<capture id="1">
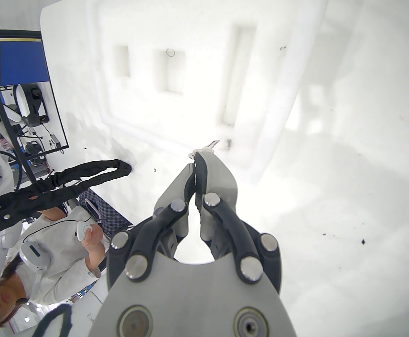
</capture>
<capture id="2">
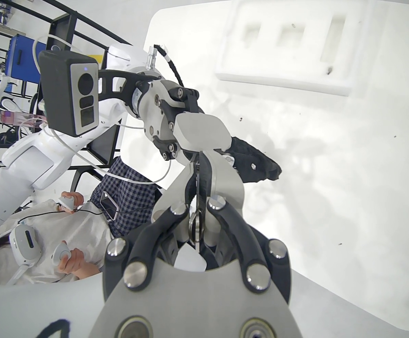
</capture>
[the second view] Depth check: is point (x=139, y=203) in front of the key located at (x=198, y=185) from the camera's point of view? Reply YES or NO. NO
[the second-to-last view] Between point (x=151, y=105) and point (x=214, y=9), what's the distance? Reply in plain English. ~135 millimeters
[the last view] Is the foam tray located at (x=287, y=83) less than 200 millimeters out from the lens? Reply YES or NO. NO
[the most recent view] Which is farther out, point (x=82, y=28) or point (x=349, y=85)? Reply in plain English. Point (x=82, y=28), I'd say.
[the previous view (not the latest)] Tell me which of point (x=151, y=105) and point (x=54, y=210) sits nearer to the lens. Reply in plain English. Point (x=151, y=105) is closest.
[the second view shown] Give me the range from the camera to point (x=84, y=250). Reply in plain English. It's 678 millimeters away.
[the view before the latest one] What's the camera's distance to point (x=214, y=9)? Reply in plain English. 130 millimeters or so.
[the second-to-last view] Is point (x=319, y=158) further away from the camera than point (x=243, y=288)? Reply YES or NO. YES
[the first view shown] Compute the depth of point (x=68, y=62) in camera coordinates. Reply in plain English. Estimated at 352 millimeters.
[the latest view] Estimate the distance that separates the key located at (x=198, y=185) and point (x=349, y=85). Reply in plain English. About 360 millimeters, straight-line.
